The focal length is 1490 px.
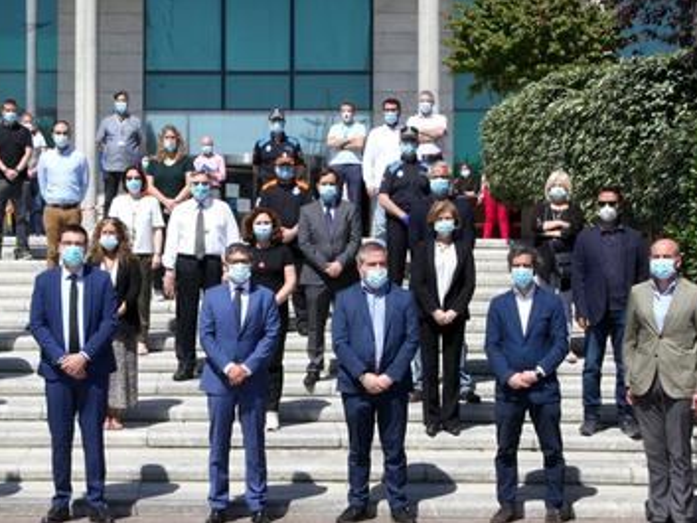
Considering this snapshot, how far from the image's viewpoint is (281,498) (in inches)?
431

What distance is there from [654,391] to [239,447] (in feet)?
11.3

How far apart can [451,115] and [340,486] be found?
21097 mm

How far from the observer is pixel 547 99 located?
18136 millimetres

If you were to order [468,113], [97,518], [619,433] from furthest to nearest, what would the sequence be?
[468,113] → [619,433] → [97,518]

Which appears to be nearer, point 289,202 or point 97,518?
point 97,518

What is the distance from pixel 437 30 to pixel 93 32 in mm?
7033

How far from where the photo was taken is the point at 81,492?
11.1 m

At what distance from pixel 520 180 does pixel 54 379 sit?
9.20m

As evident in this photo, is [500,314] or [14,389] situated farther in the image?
[14,389]

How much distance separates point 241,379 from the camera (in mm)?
10267

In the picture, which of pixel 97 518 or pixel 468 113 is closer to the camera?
pixel 97 518

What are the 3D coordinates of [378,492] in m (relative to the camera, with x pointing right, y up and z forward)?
(0.22, -1.71, 11.14)

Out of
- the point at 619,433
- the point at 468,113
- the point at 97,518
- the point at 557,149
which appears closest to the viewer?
the point at 97,518

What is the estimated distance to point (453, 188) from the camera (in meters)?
14.5

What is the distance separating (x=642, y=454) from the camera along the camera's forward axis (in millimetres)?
12098

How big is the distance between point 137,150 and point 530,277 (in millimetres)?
8069

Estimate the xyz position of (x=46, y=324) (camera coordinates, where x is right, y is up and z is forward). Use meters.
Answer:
(-2.13, -0.45, 10.40)

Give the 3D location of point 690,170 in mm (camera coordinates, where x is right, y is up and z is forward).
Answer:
(2644, 708, 11895)

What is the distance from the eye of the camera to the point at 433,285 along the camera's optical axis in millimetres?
11981

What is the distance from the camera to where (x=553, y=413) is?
34.6ft

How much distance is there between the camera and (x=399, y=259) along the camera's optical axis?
14080 millimetres

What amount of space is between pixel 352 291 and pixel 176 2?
2286 centimetres
